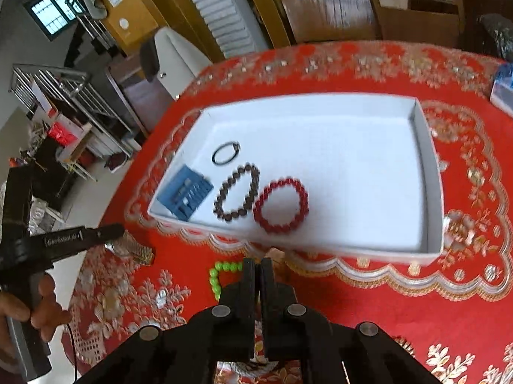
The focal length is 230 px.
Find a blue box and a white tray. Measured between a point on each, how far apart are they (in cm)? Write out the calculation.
Blue box: at (187, 195), depth ≈ 27.8 cm
White tray: at (324, 248), depth ≈ 20.7 cm
Offset across the image ≈ 15.6 cm
Depth offset = 27.8 − 20.7 = 7.1 cm
Distance = √(offset across the image² + depth offset²) = √(15.6² + 7.1²) = 17.1 cm
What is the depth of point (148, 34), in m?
0.830
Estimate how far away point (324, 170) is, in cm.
25.5
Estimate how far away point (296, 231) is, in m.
0.231
